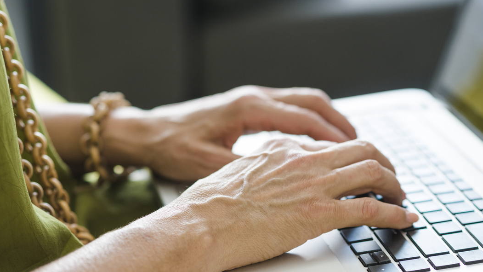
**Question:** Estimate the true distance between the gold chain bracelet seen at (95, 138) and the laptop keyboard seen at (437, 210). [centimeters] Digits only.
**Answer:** 26.1

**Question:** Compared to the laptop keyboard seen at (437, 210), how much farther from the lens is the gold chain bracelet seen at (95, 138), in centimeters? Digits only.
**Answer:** 8.5

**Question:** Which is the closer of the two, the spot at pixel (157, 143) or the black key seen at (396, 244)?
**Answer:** black key seen at (396, 244)

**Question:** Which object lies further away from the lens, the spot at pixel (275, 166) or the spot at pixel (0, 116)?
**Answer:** spot at pixel (275, 166)

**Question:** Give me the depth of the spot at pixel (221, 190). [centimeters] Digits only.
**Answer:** 50.3

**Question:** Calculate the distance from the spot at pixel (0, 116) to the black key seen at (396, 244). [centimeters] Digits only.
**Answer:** 24.5

